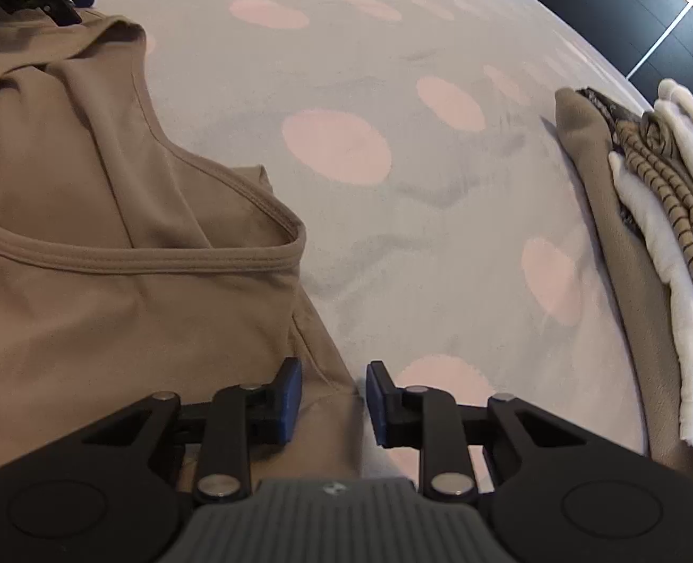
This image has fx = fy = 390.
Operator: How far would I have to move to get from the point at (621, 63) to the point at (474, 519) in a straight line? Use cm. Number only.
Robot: 241.8
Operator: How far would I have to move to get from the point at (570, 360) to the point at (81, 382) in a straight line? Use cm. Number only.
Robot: 27.7
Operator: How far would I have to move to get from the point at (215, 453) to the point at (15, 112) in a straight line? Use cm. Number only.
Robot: 21.2
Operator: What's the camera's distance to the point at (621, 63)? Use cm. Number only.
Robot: 153.2
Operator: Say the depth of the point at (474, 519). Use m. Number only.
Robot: 0.048
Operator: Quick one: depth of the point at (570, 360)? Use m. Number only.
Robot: 0.240
